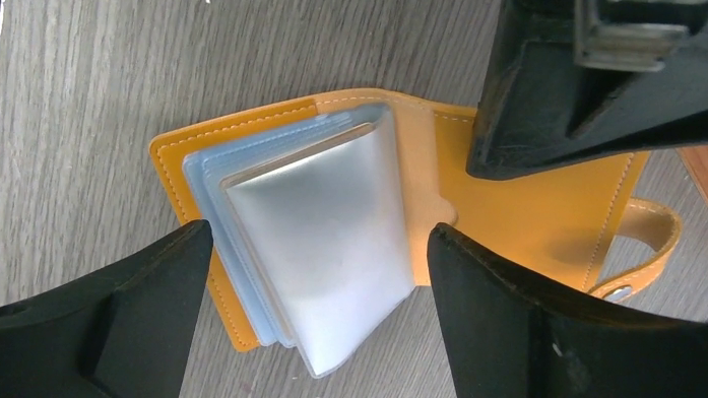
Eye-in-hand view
[request] From fingertips to the wallet, what's the distance? Round it. Write numbers in words.
[reply] two centimetres
